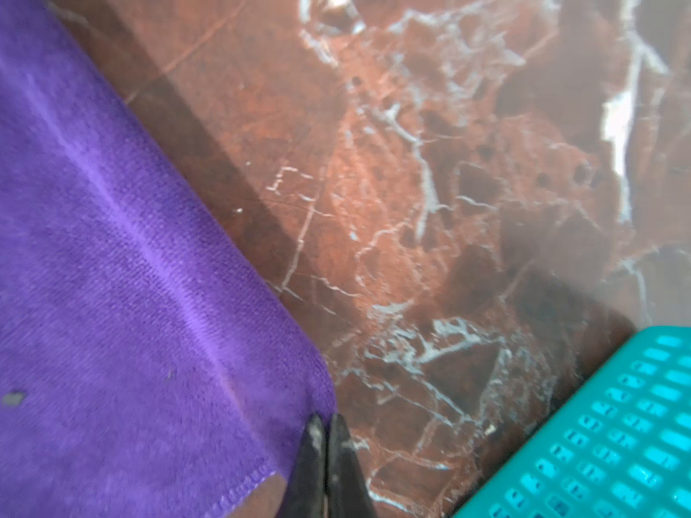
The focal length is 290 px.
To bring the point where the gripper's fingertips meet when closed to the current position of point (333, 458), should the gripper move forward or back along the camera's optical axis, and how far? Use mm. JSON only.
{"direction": "back", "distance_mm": 20}

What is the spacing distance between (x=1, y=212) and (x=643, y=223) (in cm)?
28.9

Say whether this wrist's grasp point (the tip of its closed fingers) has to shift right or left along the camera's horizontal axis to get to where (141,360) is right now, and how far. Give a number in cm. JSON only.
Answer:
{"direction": "left", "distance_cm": 6.1}

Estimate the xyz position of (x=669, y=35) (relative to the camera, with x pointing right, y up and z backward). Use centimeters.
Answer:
(16.7, 10.9, -16.8)

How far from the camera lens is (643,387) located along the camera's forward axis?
6.28 inches

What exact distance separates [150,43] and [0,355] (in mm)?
100

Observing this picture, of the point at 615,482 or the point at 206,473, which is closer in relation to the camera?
the point at 206,473

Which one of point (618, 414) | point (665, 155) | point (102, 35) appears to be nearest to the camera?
point (102, 35)

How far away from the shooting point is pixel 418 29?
117mm

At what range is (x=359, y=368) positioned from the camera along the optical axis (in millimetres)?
129

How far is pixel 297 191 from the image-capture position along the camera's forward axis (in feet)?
0.356

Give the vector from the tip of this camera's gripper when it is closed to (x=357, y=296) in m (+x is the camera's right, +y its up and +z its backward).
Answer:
(0.014, 0.036, -0.030)

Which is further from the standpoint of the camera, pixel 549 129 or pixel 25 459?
pixel 549 129

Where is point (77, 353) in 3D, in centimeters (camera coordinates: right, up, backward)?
(-8.6, -2.8, -8.7)

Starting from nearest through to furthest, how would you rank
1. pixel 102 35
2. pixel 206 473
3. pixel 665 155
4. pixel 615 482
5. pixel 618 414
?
pixel 102 35
pixel 206 473
pixel 615 482
pixel 618 414
pixel 665 155

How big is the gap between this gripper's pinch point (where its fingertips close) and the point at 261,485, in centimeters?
5.4

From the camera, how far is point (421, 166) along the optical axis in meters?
0.126

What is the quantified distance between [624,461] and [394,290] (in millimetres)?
122

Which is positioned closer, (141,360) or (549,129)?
(141,360)

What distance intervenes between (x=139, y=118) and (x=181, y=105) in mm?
13

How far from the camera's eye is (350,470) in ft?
0.228

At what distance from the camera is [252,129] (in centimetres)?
10.0

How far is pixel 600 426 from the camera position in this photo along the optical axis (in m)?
0.156

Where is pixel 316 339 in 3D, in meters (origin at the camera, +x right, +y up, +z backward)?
(-0.012, -0.031, -0.120)

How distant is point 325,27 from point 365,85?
0.023 metres

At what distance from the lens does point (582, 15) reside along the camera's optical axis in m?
0.145

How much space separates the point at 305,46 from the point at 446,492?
20.6 cm
